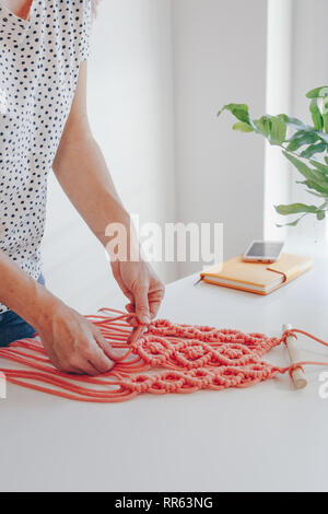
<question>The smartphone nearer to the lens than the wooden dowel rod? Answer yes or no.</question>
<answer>No.</answer>
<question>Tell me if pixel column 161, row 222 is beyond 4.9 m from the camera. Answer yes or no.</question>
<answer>No.</answer>
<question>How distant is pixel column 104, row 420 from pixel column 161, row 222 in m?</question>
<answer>1.38 m.</answer>
